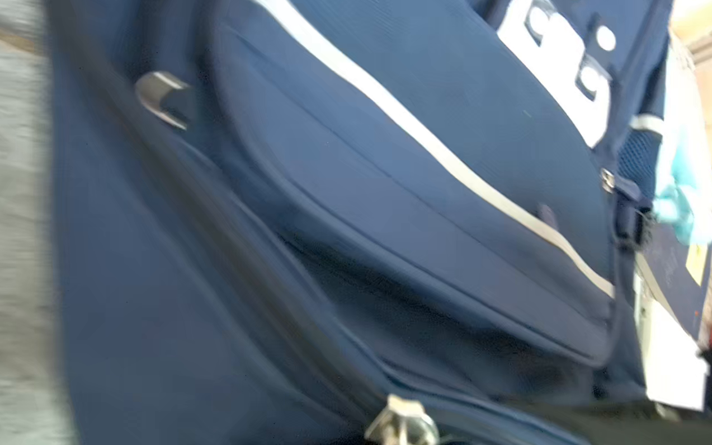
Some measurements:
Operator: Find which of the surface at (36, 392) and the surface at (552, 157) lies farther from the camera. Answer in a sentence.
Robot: That would be the surface at (552, 157).
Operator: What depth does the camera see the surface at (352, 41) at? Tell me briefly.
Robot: 13.3 centimeters or so.
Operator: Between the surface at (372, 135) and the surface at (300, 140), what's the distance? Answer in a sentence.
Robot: The distance is about 2.7 centimeters.
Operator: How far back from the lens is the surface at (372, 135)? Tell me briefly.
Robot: Looks like 12.5 centimeters.
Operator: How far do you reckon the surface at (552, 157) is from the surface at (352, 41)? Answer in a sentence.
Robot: They're about 12.4 centimeters apart.
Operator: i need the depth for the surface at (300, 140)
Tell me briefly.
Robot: 11.0 centimeters.
